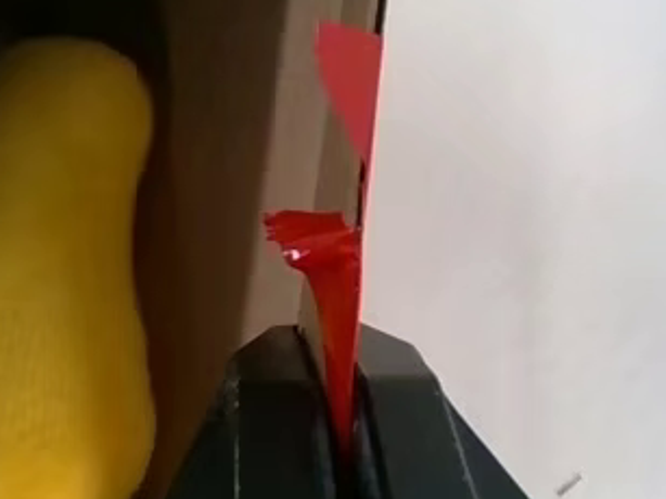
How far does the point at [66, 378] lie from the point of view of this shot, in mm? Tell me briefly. Estimated at 112 mm.
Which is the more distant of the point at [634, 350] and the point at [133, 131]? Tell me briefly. The point at [634, 350] is further away.
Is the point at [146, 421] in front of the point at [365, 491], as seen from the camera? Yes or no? no
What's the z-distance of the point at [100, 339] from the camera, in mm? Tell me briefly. About 118 mm.
